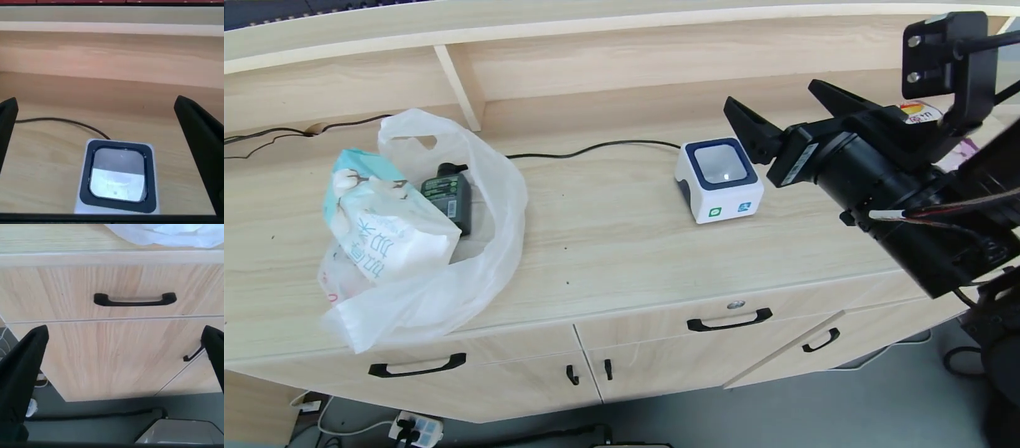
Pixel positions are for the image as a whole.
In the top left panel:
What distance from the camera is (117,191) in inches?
9.31

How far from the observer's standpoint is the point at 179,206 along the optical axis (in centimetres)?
29.0

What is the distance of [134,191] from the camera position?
23.9 centimetres

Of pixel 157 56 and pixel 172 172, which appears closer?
pixel 172 172

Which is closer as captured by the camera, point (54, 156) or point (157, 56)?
point (54, 156)

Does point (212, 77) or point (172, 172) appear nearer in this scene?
point (172, 172)

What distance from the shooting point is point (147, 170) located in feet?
0.849

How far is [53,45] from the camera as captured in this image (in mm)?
492

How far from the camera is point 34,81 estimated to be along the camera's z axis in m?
0.529

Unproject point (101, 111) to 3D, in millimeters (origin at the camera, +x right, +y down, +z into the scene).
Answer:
(-24, -2, 444)

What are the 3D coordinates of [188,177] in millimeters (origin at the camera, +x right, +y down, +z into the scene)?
(115, 100, 330)

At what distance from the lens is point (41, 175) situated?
0.305 m

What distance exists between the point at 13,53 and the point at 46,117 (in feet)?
0.780

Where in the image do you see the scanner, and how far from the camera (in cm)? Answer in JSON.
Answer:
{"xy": [117, 177], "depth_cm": 24.9}

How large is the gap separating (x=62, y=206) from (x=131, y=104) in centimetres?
26.6

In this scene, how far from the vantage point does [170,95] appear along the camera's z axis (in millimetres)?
501

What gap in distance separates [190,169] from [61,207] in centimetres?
20.9

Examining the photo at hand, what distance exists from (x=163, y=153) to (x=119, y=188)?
0.148 m
